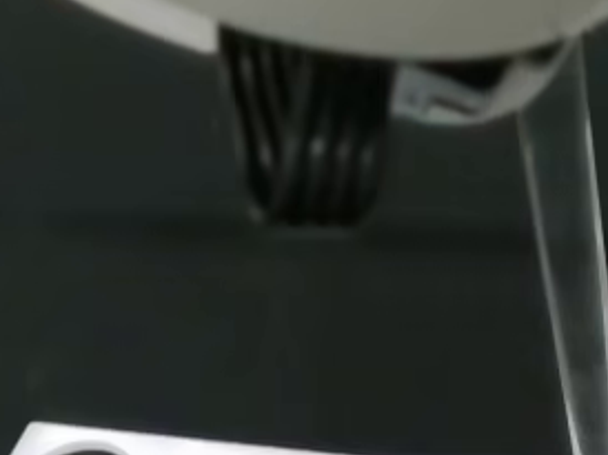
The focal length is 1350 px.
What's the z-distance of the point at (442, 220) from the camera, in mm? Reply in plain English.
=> The camera sees the point at (442, 220) at a depth of 535 millimeters.
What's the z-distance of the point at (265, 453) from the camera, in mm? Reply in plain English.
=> The camera sees the point at (265, 453) at a depth of 330 millimeters.
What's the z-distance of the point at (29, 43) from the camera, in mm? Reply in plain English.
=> The camera sees the point at (29, 43) at a depth of 718 millimeters.
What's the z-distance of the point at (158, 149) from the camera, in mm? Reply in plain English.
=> The camera sees the point at (158, 149) at a depth of 614 millimeters.
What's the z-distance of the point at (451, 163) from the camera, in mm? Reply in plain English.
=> The camera sees the point at (451, 163) at a depth of 565 millimeters.
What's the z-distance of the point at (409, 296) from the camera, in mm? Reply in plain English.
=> The camera sees the point at (409, 296) at a depth of 503 millimeters.
